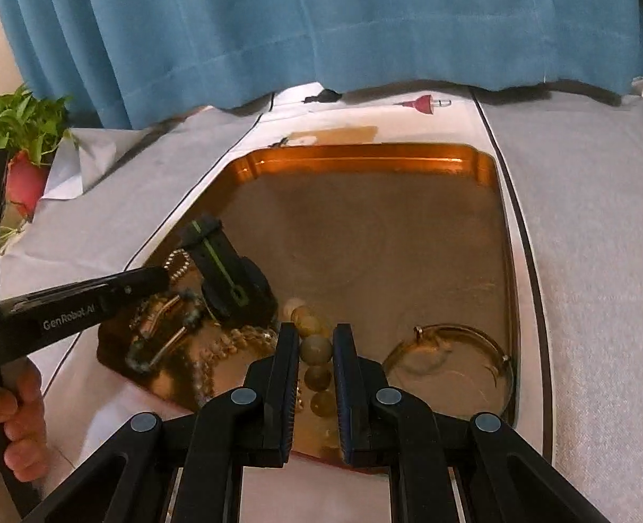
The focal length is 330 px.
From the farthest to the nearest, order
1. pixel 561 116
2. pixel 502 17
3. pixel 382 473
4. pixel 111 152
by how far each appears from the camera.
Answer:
pixel 111 152
pixel 561 116
pixel 502 17
pixel 382 473

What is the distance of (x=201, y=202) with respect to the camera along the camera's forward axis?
0.284m

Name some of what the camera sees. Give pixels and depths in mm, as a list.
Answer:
- watch (227, 275): 158 mm
- tray (418, 228): 216 mm

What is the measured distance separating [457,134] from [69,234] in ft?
1.716

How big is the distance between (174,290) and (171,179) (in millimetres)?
232

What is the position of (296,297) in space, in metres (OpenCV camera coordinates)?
(-0.015, 0.022, 0.198)

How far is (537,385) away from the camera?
0.391 feet

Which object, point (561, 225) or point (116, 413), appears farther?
point (561, 225)

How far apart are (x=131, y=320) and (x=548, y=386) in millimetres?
260

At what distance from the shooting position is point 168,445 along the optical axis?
0.062 m

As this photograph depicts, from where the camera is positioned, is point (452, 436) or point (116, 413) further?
point (116, 413)

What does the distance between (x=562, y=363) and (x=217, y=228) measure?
0.184m

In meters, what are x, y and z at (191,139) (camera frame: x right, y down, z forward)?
(-0.220, -0.205, 0.496)

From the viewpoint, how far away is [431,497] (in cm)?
4.6

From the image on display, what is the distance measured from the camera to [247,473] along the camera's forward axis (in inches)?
4.86

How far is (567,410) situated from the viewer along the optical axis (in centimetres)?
10.5

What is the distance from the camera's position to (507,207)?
0.674ft

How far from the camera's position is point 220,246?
15.4cm
